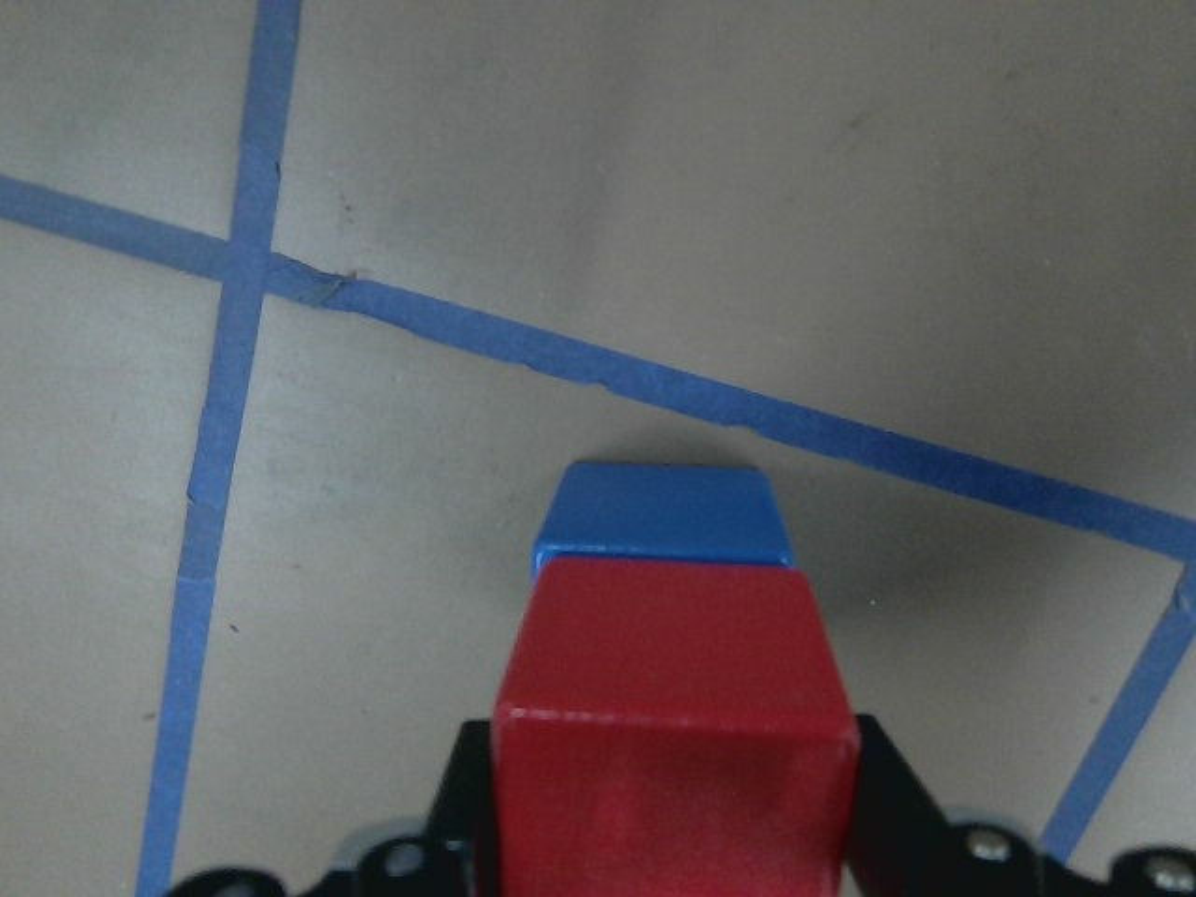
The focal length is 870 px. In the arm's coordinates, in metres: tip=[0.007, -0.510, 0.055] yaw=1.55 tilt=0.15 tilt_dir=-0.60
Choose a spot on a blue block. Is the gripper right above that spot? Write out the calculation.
Blue block: pixel (654, 512)
Spot straight below the gripper: (665, 761)
Offset right in the image ≈ -0.002 m
Offset up in the image ≈ 0.039 m
Image right, in the arm's axes = (cos(yaw), sin(yaw)) = (cos(1.55), sin(1.55)) = (0.021, 1.000)
Image up, in the arm's axes = (-sin(yaw), cos(yaw)) = (-1.000, 0.021)
Move = offset right × image right + offset up × image up = -0.002 × (0.021, 1.000) + 0.039 × (-1.000, 0.021) = (-0.039, -0.001) m
New position = tip + move = (0.007, -0.510) + (-0.039, -0.001) = (-0.032, -0.511) m
Distance to move = √((-0.039)² + (-0.001)²) = 0.039 m
Lined up (within 0.02 m)? 0.039 ≥ 0.02, so no
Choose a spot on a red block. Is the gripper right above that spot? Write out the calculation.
Red block: pixel (679, 739)
Spot straight below the gripper: (665, 761)
Offset right in the image ≈ 0.002 m
Offset up in the image ≈ 0.026 m
Image right, in the arm's axes = (cos(yaw), sin(yaw)) = (cos(1.55), sin(1.55)) = (0.021, 1.000)
Image up, in the arm's axes = (-sin(yaw), cos(yaw)) = (-1.000, 0.021)
Move = offset right × image right + offset up × image up = 0.002 × (0.021, 1.000) + 0.026 × (-1.000, 0.021) = (-0.026, 0.003) m
New position = tip + move = (0.007, -0.510) + (-0.026, 0.003) = (-0.019, -0.507) m
Distance to move = √((-0.026)² + 0.003²) = 0.026 m
Lined up (within 0.02 m)? 0.026 ≥ 0.02, so no
